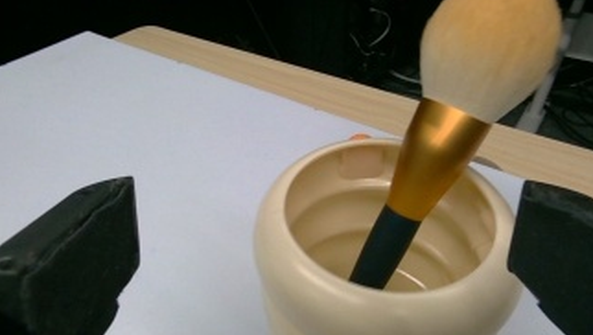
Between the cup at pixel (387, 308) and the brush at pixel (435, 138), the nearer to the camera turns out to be the cup.
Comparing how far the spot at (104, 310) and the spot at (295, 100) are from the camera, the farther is the spot at (295, 100).
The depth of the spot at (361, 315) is 12.7 cm.
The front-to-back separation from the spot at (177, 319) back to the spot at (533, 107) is 123.6 cm.
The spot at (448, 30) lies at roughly 14.1 cm from the camera.
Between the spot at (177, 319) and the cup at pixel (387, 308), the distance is 14.4 cm.
